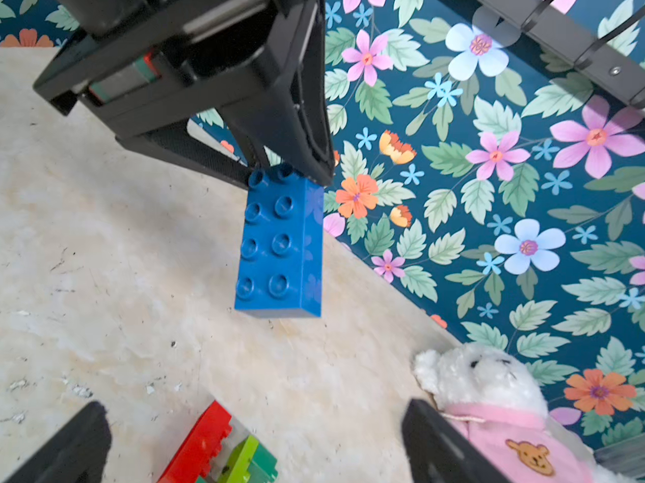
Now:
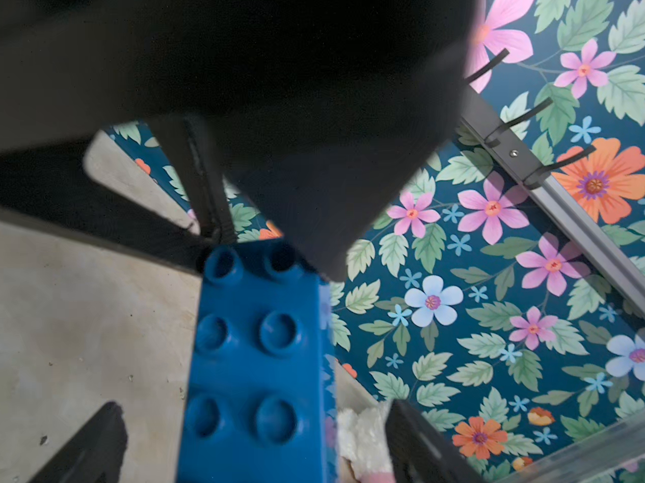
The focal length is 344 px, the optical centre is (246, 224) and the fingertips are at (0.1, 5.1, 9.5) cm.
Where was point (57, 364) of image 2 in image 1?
[177, 296]
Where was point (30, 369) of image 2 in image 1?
[159, 298]
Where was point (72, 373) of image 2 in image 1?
[187, 302]
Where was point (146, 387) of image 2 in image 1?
[241, 316]
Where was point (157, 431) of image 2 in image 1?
[252, 347]
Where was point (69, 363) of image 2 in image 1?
[184, 296]
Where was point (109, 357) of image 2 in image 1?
[212, 293]
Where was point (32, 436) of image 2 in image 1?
[165, 340]
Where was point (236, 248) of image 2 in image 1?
[260, 165]
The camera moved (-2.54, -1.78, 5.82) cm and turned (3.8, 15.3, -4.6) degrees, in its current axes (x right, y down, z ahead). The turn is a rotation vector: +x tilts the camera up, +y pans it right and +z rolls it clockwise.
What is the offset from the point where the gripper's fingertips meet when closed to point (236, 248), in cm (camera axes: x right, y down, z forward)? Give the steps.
Same point in image 1: (260, 165)
Lens distortion: small, but non-square pixels can throw off triangulation
Depth by eye ≈ 8.2 cm
Right of the camera = (x - centre x) · depth / focal length = (236 - 246) · 8.2 / 344 = -0.2 cm
Down from the camera = (y - centre y) · depth / focal length = (248 - 224) · 8.2 / 344 = 0.6 cm
Offset = (right, down, depth) - fingertips = (-0.2, 0.6, 8.2) - (0.1, 5.1, 9.5) = (-0.3, -4.5, -1.3) cm
Between the fingers? no
